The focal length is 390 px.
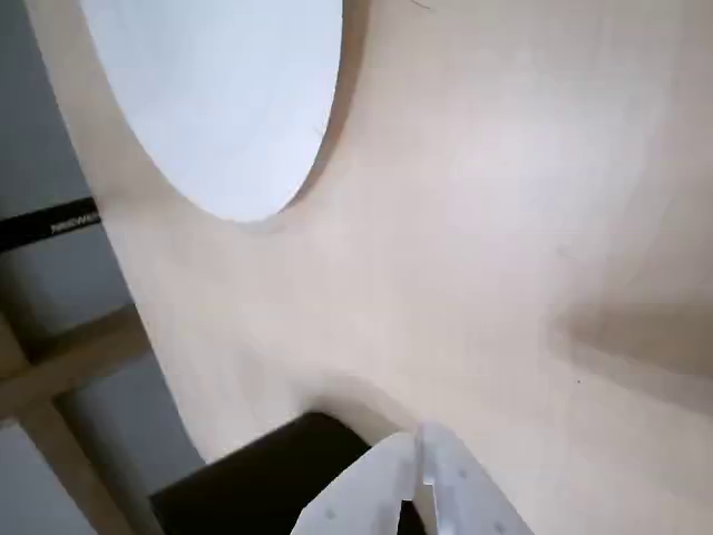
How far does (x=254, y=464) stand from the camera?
16.6 centimetres

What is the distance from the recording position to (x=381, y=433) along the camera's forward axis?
0.579 feet

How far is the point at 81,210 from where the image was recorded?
33.8cm

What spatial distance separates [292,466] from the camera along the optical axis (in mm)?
167

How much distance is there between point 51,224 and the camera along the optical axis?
1.081 ft

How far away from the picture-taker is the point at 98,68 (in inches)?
8.70

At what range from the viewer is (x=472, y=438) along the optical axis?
5.44 inches

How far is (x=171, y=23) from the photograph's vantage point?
0.150 m

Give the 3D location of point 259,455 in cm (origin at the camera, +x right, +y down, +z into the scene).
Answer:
(-2.9, 7.2, 17.0)

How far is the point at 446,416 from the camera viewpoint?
143mm
